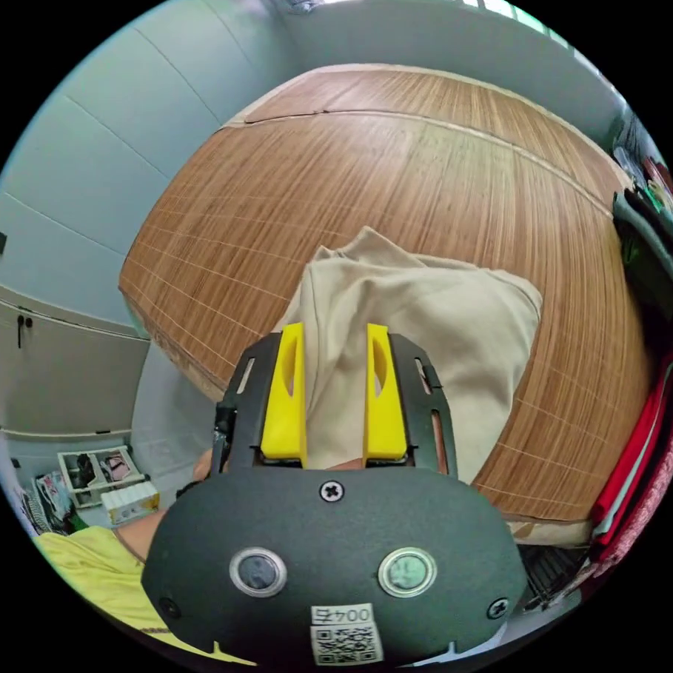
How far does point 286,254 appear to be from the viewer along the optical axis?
32.8 centimetres

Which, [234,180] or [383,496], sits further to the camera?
[234,180]

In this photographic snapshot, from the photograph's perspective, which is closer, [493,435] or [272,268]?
[493,435]

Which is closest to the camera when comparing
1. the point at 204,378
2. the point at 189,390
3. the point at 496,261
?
the point at 496,261

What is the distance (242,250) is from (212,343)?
0.604 feet

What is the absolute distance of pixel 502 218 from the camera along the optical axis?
263 mm

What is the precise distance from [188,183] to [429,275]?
2.608 feet

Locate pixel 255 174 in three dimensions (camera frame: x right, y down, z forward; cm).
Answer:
(-20.0, -40.3, 39.5)

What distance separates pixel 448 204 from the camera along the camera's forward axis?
11.25 inches

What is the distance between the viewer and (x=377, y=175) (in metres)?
0.32

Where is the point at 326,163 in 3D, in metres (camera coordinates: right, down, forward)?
(-0.019, -0.370, 0.352)

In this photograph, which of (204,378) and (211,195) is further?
(211,195)

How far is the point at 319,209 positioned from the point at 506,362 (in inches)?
14.55

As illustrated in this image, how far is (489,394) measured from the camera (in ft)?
0.62

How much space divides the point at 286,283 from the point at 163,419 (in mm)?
1478

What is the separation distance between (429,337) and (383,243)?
0.14 m

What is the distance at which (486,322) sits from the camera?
193mm

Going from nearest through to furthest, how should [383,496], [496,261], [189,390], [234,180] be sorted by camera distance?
[383,496] → [496,261] → [234,180] → [189,390]

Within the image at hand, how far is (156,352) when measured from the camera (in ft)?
3.69

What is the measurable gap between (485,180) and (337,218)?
32.2 centimetres

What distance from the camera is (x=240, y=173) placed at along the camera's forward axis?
1.351 ft

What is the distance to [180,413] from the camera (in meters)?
1.02

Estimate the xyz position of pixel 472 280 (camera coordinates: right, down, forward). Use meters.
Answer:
(0.169, -0.068, 0.218)
